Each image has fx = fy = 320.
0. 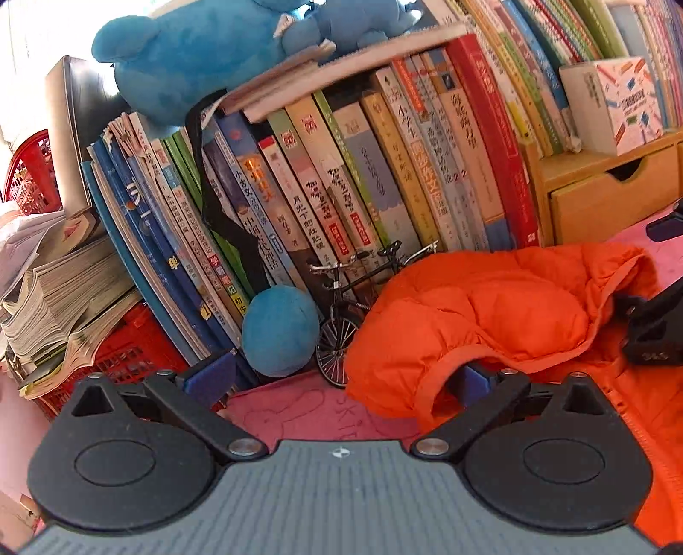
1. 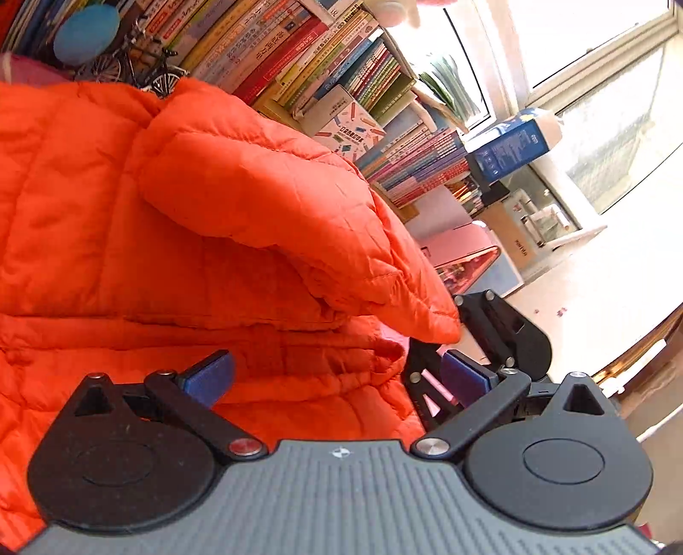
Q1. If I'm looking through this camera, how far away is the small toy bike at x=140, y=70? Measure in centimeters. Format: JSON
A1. {"result_cm": 26.9}

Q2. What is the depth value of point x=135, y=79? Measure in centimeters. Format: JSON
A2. {"result_cm": 26.4}

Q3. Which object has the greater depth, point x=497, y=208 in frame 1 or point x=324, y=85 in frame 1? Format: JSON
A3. {"result": "point x=497, y=208 in frame 1"}

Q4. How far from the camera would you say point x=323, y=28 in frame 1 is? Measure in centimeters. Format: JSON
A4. {"result_cm": 31.6}

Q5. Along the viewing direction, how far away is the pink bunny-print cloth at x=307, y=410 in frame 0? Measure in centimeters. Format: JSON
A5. {"result_cm": 25.4}

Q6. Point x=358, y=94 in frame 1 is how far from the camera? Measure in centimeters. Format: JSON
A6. {"result_cm": 50.3}

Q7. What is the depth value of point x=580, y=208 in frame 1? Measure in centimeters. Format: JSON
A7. {"result_cm": 69.6}

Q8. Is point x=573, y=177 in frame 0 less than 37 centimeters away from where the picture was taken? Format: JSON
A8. {"result": true}

